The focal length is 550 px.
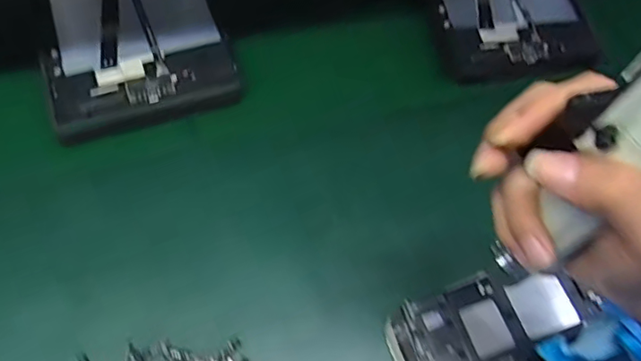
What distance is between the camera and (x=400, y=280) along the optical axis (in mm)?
399

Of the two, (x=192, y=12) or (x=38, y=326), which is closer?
(x=38, y=326)

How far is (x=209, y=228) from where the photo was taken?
0.429 metres

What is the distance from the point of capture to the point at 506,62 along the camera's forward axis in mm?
491

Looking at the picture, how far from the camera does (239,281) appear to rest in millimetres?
413

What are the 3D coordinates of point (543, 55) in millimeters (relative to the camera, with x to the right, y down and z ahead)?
(204, -114, 495)

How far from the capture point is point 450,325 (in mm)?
368

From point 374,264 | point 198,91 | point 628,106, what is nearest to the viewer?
point 628,106

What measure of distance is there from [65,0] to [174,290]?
0.949ft

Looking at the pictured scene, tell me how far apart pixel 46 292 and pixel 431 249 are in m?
0.278

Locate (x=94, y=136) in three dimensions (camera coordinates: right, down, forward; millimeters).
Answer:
(-178, -35, 437)

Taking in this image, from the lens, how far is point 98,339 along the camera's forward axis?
0.382 metres

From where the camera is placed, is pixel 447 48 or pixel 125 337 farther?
pixel 447 48

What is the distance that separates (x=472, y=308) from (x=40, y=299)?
300 mm

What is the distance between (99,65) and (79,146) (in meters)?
0.076

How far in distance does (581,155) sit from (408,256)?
0.687 feet

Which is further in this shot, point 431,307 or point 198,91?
point 198,91

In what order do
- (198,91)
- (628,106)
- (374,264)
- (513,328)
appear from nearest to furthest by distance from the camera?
1. (628,106)
2. (513,328)
3. (374,264)
4. (198,91)

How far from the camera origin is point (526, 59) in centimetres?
49.4

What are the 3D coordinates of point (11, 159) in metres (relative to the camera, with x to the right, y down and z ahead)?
(-0.236, -0.017, 0.423)

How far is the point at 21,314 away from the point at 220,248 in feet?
0.460

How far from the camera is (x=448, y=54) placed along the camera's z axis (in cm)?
50.3

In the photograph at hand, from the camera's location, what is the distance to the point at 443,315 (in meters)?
0.371
